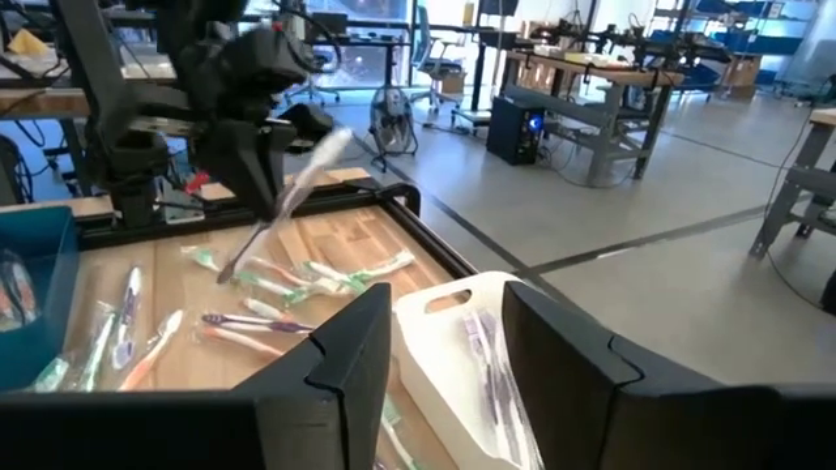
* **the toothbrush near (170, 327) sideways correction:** 10.5 in left
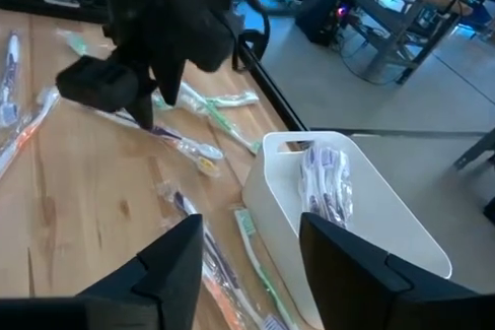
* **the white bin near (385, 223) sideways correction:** 6.5 in right
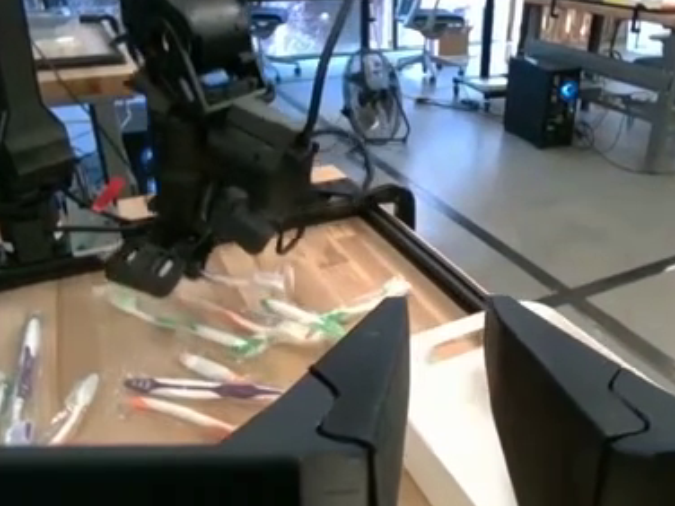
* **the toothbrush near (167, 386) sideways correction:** 7.6 in left
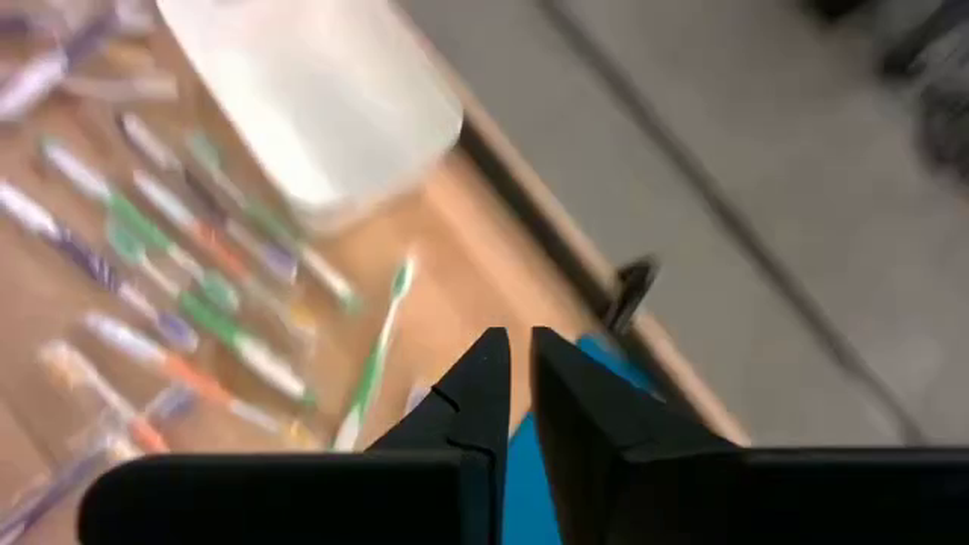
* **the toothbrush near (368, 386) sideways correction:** 3.6 in left
